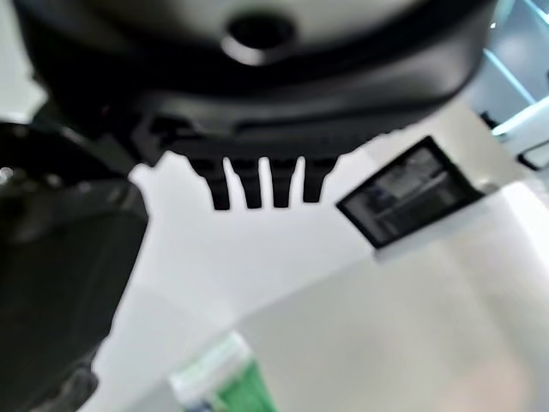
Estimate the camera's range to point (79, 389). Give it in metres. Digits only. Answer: 0.071
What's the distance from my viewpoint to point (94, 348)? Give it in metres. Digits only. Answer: 0.065
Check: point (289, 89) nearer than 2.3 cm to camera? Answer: no
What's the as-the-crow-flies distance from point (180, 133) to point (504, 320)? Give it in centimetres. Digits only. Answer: 29.1
